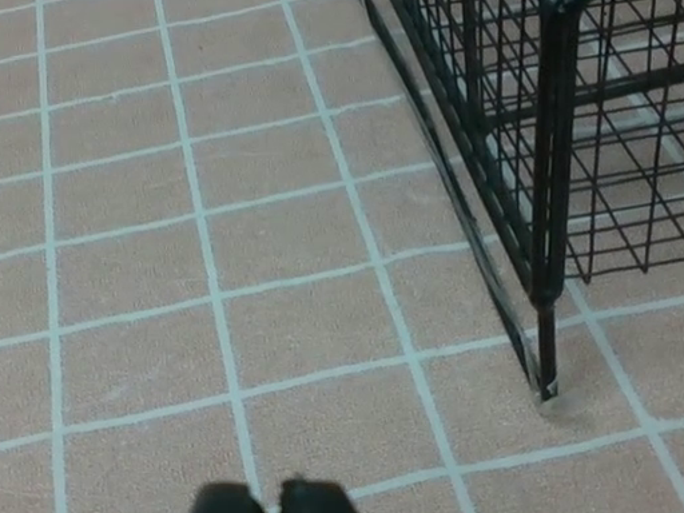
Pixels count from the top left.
[request] How far off is pixel (x=283, y=338) from whoever took this picture? (Unit: m)
[reply] 0.332 metres.
[request] State how much farther from the camera pixel (x=677, y=197) is than pixel (x=424, y=502). (Unit: m)
[reply] 0.066 metres.
[request] Pixel (x=677, y=197) is how far from pixel (x=543, y=480)? (Unit: m)
[reply] 0.106 metres.
[request] Determine whether pixel (x=510, y=201) or pixel (x=283, y=231) is closer to the camera.
[reply] Pixel (x=510, y=201).
